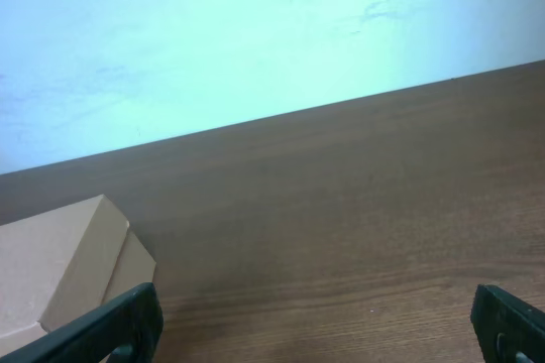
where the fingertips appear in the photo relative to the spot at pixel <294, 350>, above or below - Above.
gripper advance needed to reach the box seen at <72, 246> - 0.128 meters.
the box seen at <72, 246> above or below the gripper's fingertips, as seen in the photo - Above.
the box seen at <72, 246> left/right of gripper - Left.
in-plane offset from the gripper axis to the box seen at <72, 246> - 0.187 meters left, 0.076 meters down.
